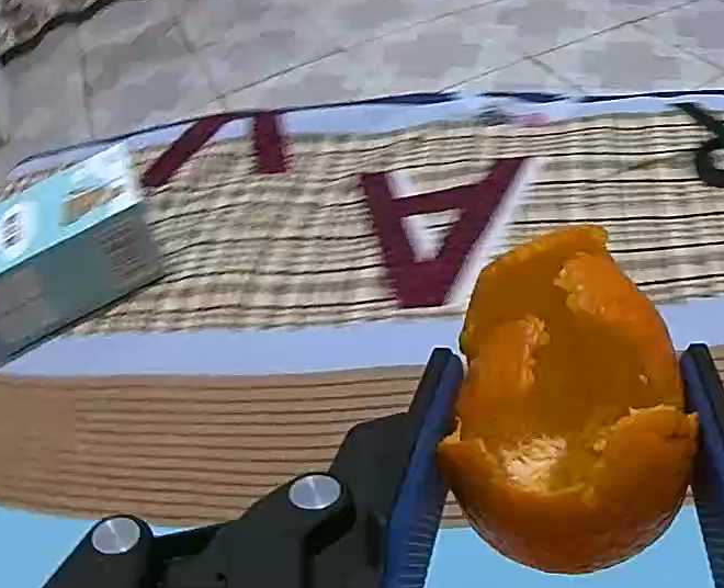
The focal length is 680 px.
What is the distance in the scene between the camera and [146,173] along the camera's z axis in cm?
41.1

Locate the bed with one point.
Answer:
(20, 556)

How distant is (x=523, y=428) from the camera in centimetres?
9.6

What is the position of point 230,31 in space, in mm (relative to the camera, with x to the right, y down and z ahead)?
(-380, -671, 1700)

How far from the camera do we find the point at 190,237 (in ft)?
1.204

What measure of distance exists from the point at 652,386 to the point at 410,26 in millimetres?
1594

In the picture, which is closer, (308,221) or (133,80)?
(308,221)

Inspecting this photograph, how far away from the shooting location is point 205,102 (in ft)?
4.758

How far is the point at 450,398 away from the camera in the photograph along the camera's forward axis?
0.105 meters

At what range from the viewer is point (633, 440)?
8.5cm

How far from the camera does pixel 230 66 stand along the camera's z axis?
155.5cm

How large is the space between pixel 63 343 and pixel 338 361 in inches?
6.01

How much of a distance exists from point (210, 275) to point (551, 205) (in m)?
0.178

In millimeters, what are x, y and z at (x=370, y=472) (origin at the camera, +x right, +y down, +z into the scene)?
(0, 23, 88)

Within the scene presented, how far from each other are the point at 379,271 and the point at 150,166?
7.20 inches

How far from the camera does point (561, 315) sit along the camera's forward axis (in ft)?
0.330

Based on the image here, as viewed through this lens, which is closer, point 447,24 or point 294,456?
point 294,456

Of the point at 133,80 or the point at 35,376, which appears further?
the point at 133,80
